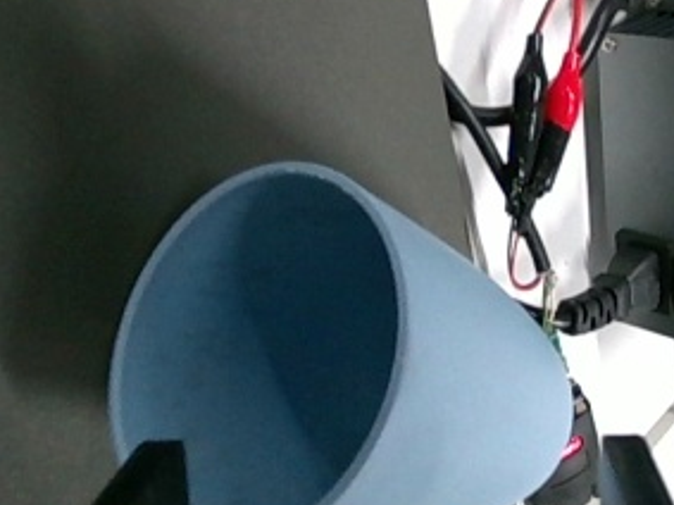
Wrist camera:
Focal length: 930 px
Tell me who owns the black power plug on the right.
Can't tell from the photo.
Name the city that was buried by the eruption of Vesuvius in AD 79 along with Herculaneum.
Pompeii
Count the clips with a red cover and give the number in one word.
One
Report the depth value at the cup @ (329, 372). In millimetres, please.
231 millimetres
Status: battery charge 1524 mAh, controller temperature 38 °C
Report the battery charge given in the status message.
The battery charge is 1524 mAh.
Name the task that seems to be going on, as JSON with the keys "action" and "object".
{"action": "grasp", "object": "blue cup"}
